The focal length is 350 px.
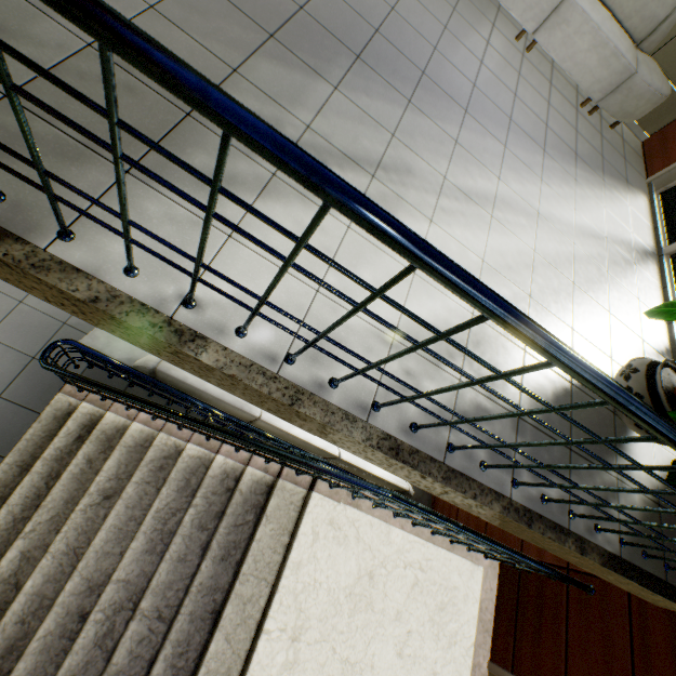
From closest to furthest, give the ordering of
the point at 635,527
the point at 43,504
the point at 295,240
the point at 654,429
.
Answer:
the point at 295,240, the point at 654,429, the point at 635,527, the point at 43,504

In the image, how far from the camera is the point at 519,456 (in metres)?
2.09

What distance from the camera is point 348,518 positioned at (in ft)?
10.8

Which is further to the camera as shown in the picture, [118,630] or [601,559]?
[118,630]

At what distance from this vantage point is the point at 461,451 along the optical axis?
6.24 feet

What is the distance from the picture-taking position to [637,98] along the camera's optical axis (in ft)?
14.1

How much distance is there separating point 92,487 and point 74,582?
29.7 inches

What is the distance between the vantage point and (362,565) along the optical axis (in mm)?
3215

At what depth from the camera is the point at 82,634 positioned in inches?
109

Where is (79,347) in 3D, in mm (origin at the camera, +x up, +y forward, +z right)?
(-94, 3385, -2531)

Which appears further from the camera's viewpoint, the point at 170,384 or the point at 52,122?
the point at 170,384

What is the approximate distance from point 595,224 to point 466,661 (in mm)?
4565

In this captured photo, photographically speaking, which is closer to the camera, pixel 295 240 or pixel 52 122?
pixel 295 240

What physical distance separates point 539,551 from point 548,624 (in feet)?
1.97

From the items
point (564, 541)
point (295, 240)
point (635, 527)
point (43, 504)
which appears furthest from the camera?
point (43, 504)

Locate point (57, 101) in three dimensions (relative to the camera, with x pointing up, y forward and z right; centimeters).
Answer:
(103, 149, -121)

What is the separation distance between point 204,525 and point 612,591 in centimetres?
359

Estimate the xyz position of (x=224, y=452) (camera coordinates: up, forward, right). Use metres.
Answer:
(-1.14, 3.46, -1.13)

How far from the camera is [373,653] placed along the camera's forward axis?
3.03 m

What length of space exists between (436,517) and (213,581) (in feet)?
6.46

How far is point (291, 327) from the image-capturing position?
65.6 inches

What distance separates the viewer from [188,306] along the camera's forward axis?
4.81ft

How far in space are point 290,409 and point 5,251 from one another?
122 cm
